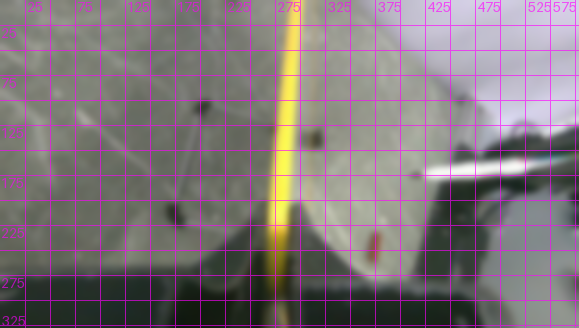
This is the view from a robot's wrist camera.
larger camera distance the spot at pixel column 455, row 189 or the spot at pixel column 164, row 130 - the spot at pixel column 455, row 189
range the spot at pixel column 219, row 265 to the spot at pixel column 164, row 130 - 34 cm
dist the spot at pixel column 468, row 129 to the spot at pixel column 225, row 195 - 58 cm
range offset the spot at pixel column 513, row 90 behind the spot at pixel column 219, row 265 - 69 cm
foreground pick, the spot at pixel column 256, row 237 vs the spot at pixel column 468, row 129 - the spot at pixel column 256, row 237
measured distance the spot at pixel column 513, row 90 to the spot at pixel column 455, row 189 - 34 cm
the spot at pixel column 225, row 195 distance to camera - 39 cm
